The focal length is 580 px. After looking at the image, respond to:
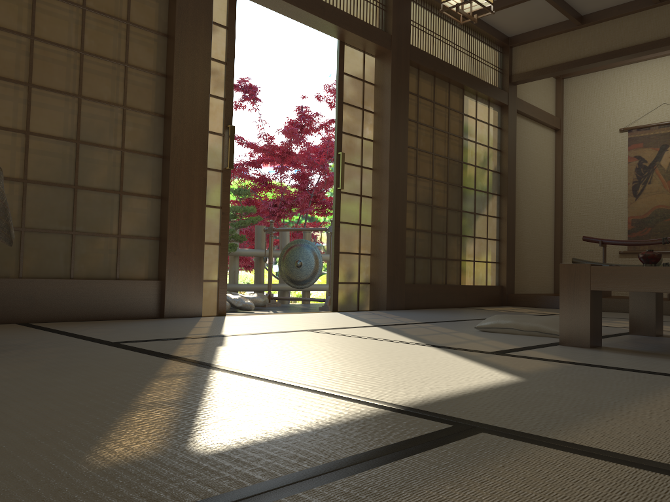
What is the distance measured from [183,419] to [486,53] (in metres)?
6.08

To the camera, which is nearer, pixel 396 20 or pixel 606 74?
pixel 396 20

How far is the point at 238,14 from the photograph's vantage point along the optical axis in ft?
36.8

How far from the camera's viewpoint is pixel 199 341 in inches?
90.0

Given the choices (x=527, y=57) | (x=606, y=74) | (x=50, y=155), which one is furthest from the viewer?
(x=606, y=74)

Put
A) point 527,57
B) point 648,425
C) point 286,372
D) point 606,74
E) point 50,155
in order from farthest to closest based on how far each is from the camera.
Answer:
point 606,74
point 527,57
point 50,155
point 286,372
point 648,425

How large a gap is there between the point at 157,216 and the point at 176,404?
2499mm

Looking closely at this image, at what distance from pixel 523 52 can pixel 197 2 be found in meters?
4.11

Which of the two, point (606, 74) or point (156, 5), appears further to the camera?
point (606, 74)

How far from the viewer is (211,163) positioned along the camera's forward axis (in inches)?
154

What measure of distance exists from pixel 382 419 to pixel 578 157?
7032mm

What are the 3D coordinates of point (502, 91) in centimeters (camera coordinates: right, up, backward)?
(183, 174, -634)

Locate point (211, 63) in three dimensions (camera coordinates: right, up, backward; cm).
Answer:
(-79, 119, -368)

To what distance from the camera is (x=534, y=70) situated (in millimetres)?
6265

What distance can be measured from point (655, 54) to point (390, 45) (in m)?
3.65

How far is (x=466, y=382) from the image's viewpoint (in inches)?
59.8

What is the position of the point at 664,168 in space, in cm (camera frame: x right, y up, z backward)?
(374, 94, -658)

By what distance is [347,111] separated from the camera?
4.86 meters

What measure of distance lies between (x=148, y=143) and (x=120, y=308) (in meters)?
0.99

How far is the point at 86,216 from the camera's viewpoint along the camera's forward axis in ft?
10.5

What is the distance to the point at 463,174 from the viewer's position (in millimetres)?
5927

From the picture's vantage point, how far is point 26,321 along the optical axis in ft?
9.62
